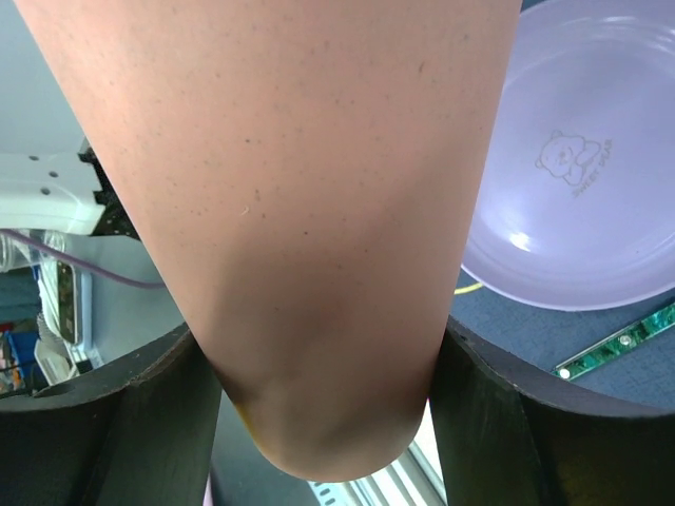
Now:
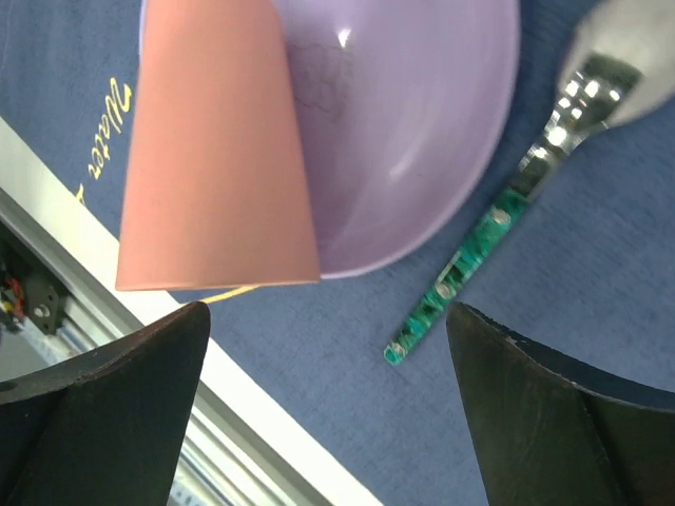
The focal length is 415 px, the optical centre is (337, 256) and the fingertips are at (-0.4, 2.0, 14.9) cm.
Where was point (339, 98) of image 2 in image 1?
[585, 178]
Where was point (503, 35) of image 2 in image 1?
out of view
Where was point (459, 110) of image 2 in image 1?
out of view
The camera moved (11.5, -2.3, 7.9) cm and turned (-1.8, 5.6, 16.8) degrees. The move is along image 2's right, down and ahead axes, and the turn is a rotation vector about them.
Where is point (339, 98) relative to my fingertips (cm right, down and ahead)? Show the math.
Same point in image 1: (585, 178)
Lens distortion: small
With the camera's turn undone = (585, 178) rotated by (1.8, -5.6, -16.8) degrees = (502, 109)
Shift in x = 502 - 339 = 163 px
Pixels from centre = 502 - 337 = 165 px
Depth = (focal length * move right - pixels from centre * move ahead) / shift = (415 * 11.5 - 165 * 7.9) / 163 = (4772.5 - 1303.5) / 163 = 3469 / 163 = 21.3 cm
Right of the camera = (x - centre x) * depth / focal length = (339 - 337) * 21.3 / 415 = 0.1 cm
Down from the camera = (y - centre y) * depth / focal length = (98 - 256) * 21.3 / 415 = -8.1 cm
Offset = (right, down, depth) - fingertips = (0.1, -8.1, 21.3) - (-0.4, 2.0, 14.9) = (0.5, -10.1, 6.4) cm
Would closing now pinch that exact spot? no
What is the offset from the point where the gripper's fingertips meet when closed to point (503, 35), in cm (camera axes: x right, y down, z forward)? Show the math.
Same point in image 1: out of view, so can't triangulate
Depth: about 15.0 cm
Right of the camera: about 6.1 cm
Down from the camera: about -8.1 cm
Offset = (right, down, depth) - fingertips = (6.1, -8.1, 15.0) - (-0.4, 2.0, 14.9) = (6.5, -10.1, 0.1) cm
Would closing now pinch that exact spot? no
